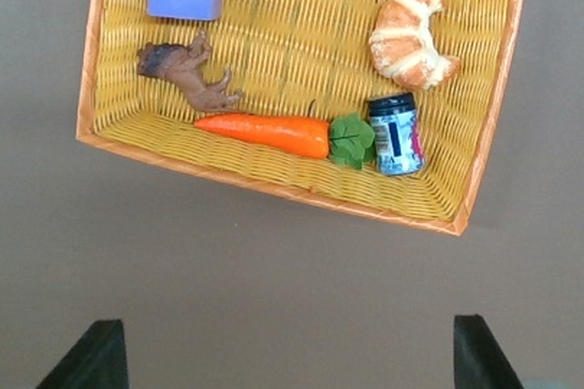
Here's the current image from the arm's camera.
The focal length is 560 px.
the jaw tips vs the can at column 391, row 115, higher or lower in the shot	lower
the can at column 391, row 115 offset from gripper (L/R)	0.075 metres to the right
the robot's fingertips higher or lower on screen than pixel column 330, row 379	higher
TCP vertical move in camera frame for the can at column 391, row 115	up
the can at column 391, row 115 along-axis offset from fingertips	0.385 metres
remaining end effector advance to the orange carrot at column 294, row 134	0.402 metres
